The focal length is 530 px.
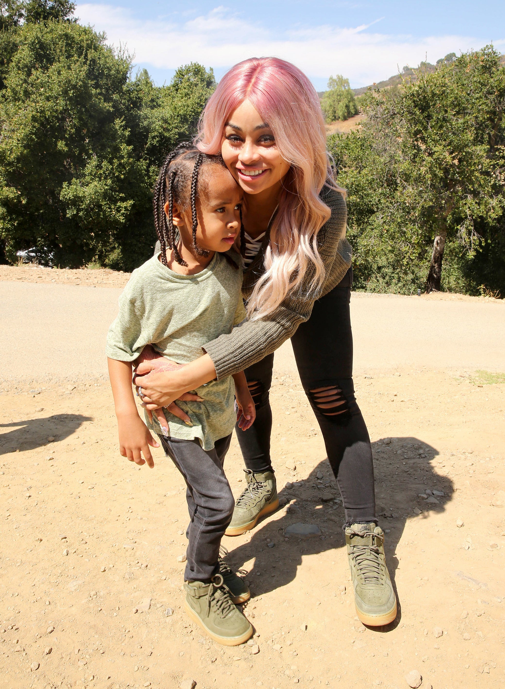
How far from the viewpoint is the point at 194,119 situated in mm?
24203

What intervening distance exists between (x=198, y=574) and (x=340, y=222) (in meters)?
1.35

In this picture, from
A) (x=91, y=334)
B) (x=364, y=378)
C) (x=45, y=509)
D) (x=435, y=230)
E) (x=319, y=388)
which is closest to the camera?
(x=319, y=388)

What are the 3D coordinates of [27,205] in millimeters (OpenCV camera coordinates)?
(-8986, -5560, 21219)

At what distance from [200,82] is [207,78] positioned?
133 cm

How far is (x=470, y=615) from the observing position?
1.92 meters

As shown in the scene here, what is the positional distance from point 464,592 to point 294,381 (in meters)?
2.71

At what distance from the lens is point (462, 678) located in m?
1.69

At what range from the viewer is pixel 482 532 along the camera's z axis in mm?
2385

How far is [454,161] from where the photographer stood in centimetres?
1338

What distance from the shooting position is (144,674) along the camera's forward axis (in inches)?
68.3

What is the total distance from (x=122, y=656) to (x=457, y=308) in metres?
8.08

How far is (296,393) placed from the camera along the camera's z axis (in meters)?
4.30

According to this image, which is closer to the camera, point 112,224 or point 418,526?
point 418,526

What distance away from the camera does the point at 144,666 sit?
176 centimetres

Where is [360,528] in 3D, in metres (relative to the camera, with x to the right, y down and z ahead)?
(0.43, 0.74, 2.13)

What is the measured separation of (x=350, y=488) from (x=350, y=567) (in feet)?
1.02

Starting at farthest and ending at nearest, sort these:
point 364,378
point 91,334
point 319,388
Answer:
point 91,334 → point 364,378 → point 319,388

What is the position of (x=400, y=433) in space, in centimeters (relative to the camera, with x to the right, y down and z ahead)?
(97, 58, 346)

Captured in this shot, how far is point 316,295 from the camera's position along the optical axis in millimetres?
1865

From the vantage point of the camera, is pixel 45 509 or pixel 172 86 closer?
pixel 45 509

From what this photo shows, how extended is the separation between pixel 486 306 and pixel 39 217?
18828 millimetres

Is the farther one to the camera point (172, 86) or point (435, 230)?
point (172, 86)
